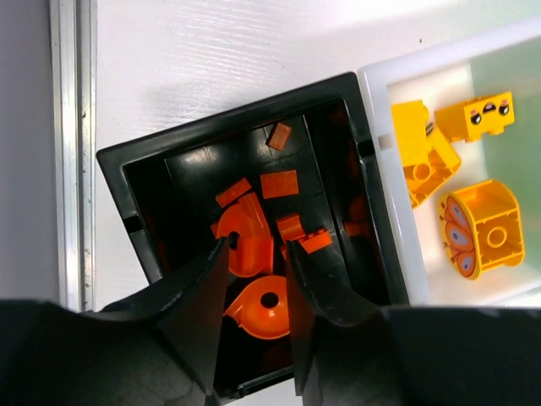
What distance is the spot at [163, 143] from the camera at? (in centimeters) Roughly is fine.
Looks like 15 cm.
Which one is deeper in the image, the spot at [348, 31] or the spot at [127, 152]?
The spot at [348, 31] lies farther out.
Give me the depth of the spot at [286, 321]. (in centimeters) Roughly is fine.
About 23 cm from the camera.
